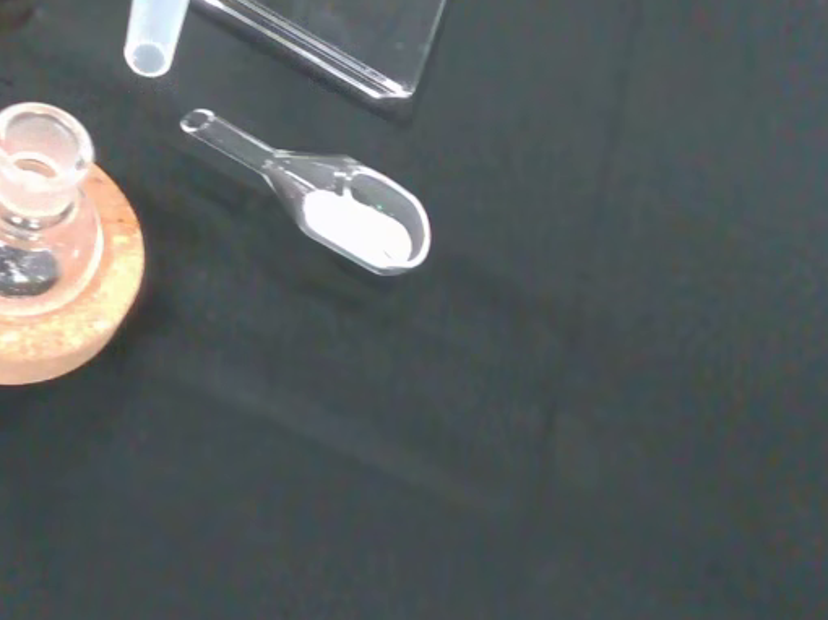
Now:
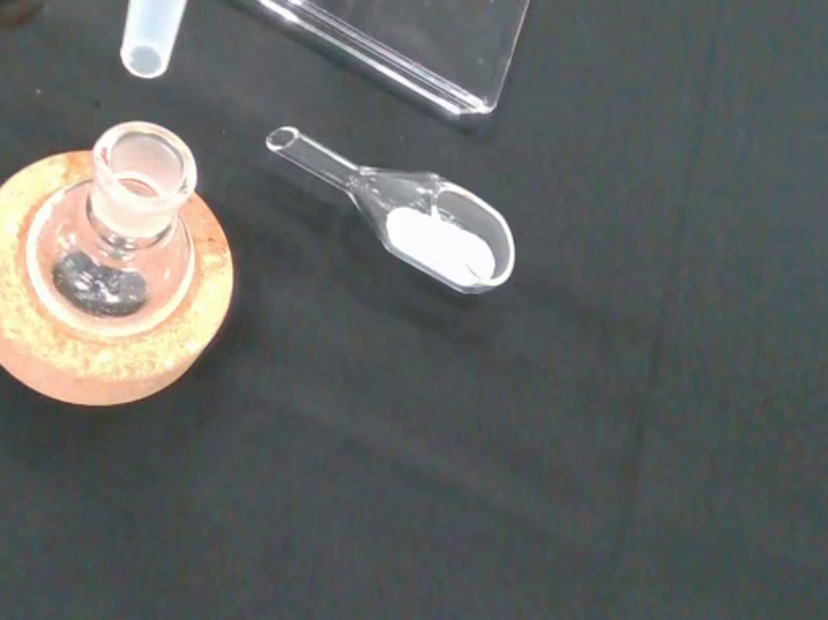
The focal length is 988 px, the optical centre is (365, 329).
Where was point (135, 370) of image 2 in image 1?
[42, 350]
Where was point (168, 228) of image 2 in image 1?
[69, 207]
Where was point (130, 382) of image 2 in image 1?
[37, 361]
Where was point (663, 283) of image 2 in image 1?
[578, 265]
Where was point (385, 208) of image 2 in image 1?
[301, 191]
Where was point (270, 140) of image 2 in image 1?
[185, 122]
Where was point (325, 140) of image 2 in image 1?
[241, 123]
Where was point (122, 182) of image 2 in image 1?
[18, 162]
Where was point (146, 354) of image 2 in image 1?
[54, 334]
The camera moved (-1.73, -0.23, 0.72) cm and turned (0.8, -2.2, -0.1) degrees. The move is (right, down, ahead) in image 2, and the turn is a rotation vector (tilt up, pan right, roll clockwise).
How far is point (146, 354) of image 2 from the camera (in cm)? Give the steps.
In image 1: (54, 334)
Lens distortion: small
With the camera's turn undone = (54, 334) rotated by (-0.8, 2.2, 0.1) degrees = (95, 347)
Parallax in x = 95 - 146 = -51 px
Pixels from centre = 95 - 365 = -270 px
Depth = (focal length * move right - pixels from centre * move ahead) / parallax = (988 * (-1.73) - (-270) * 0.72) / (-51) = (-1709.24 - (-194.4)) / (-51) = -1514.84 / (-51) = 29.7 cm
